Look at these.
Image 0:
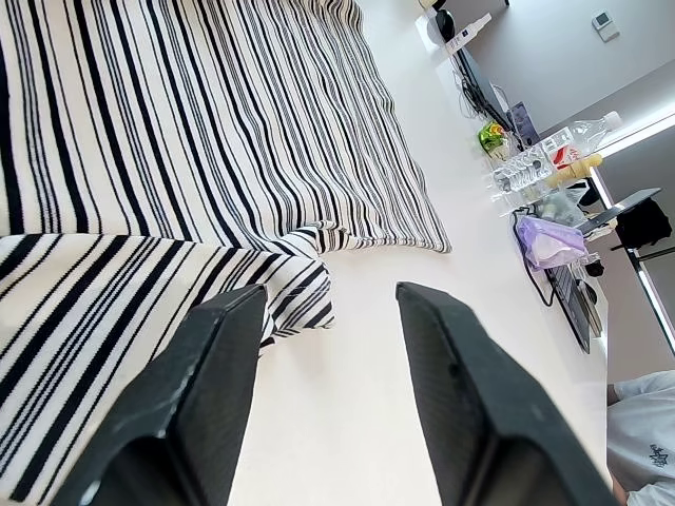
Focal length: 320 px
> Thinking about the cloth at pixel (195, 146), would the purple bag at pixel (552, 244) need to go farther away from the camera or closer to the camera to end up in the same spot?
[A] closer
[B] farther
A
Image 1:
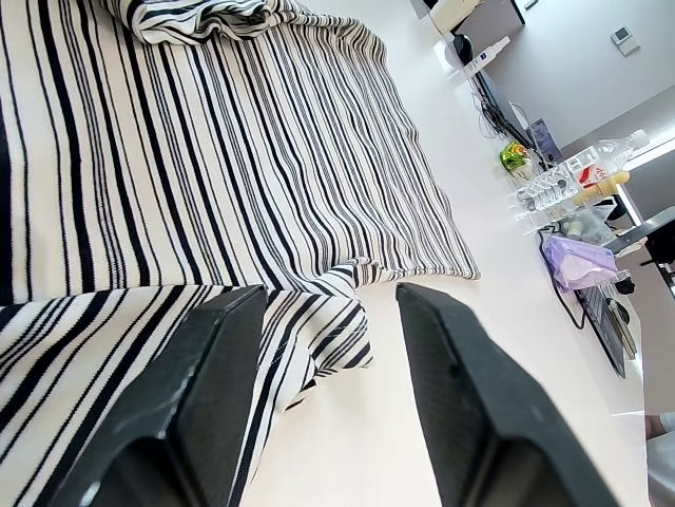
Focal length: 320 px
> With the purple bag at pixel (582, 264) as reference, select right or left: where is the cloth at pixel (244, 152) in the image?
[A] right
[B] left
B
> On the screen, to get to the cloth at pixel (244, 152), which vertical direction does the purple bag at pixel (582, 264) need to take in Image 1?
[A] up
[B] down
A
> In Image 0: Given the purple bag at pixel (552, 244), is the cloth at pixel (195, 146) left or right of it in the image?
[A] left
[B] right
A
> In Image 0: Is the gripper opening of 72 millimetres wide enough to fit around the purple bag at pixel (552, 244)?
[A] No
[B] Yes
A
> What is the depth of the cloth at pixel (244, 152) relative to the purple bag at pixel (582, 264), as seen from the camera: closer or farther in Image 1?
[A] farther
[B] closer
B
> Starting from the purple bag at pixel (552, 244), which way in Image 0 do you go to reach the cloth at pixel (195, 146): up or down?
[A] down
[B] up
B
